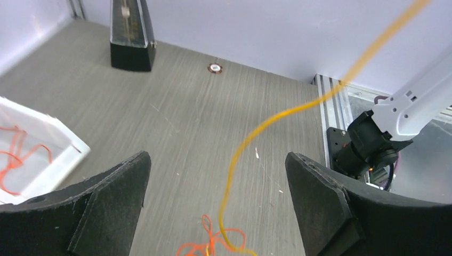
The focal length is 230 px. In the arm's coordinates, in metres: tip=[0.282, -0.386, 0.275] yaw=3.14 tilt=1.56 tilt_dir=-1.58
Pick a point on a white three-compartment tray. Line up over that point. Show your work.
White three-compartment tray: pixel (49, 128)
Spot straight below the gripper: (195, 249)
Offset right in the image: about -0.242 m
Offset up in the image: about 0.147 m
Image right, in the arm's axes = (cos(yaw), sin(yaw)) = (cos(3.14), sin(3.14)) = (-1.000, 0.002)
Image up, in the arm's axes = (-sin(yaw), cos(yaw)) = (-0.002, -1.000)
Move = offset right * image right + offset up * image up = -0.242 * (-1.000, 0.002) + 0.147 * (-0.002, -1.000) = (0.242, -0.147) m
Goal = tip + move = (0.282, -0.386) + (0.242, -0.147) = (0.524, -0.533) m
Distance to move = sqrt(0.242^2 + (-0.147)^2) = 0.283 m
Lined up before moving (within 0.02 m)? 0.283 >= 0.02, so no
